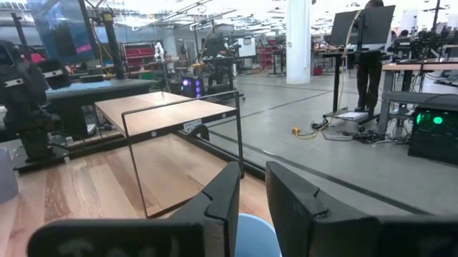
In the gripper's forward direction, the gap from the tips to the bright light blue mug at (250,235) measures 8.7 cm.
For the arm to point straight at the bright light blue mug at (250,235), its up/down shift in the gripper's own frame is 12.9 cm down.
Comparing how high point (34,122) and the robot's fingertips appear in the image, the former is higher.
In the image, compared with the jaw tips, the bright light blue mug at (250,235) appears lower.
